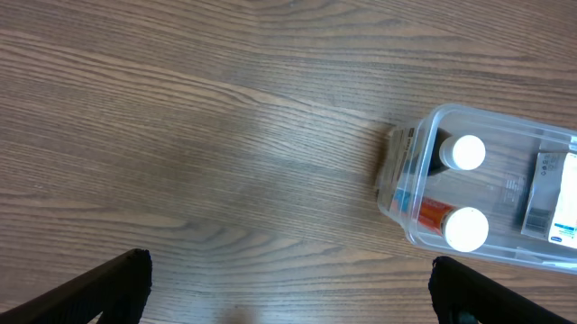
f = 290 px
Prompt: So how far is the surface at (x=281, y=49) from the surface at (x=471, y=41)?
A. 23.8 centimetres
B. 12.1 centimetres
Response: A

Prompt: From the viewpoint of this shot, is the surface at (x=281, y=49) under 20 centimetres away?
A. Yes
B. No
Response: B

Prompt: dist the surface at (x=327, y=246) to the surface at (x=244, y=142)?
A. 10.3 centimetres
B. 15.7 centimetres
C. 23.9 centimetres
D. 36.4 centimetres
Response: B

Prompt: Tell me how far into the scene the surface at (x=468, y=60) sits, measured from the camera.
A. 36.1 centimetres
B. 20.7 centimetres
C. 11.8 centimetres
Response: A

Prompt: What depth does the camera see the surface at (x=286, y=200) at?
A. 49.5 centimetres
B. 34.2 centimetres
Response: B

